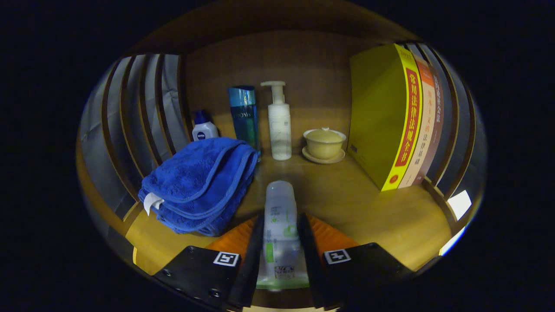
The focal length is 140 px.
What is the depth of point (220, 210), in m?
0.136
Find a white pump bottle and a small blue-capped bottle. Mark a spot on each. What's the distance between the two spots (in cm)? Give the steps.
White pump bottle: pixel (279, 123), depth ≈ 26.5 cm
Small blue-capped bottle: pixel (204, 127), depth ≈ 27.7 cm
Difference in the image plane ≈ 17.0 cm
Depth difference = 27.7 − 26.5 = 1.2 cm
Straight-line distance = √(difference in the image plane² + depth difference²) = √(17.0² + 1.2²) = 17.0 cm
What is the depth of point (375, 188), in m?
0.198
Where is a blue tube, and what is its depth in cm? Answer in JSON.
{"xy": [243, 115], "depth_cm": 24.2}
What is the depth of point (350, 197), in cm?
18.9
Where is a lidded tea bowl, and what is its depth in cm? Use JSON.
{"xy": [324, 144], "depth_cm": 24.6}
